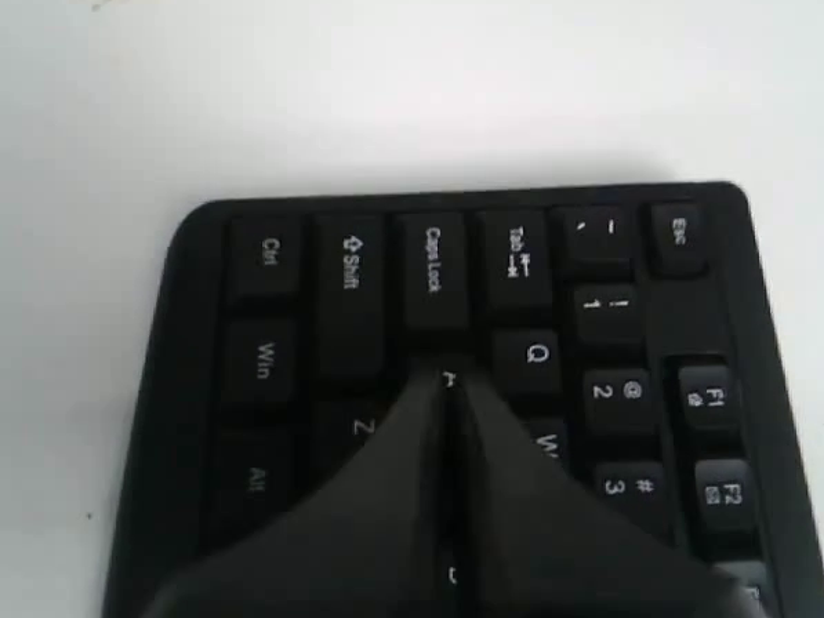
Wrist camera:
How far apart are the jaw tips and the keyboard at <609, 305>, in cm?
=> About 5.5 centimetres
